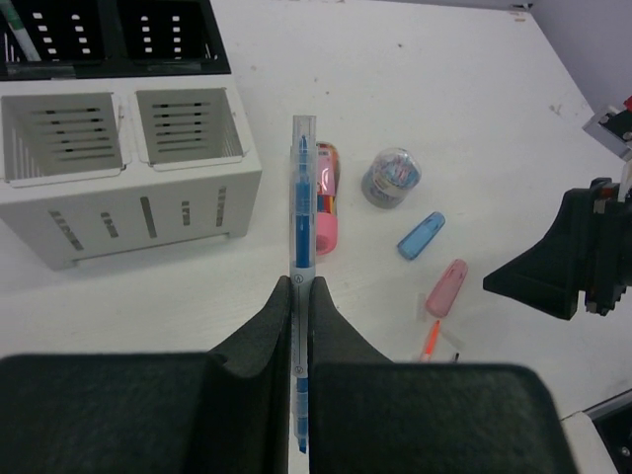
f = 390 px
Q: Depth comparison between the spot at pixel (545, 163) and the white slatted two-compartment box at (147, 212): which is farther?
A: Farther: the spot at pixel (545, 163)
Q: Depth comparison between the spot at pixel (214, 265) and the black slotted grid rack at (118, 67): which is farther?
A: Farther: the spot at pixel (214, 265)
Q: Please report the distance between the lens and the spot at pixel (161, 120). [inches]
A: The spot at pixel (161, 120) sits about 13.9 inches away.
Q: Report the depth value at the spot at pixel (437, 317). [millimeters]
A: Roughly 451 millimeters.
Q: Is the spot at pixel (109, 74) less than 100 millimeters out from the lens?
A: No.
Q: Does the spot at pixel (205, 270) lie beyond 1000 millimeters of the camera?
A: No.
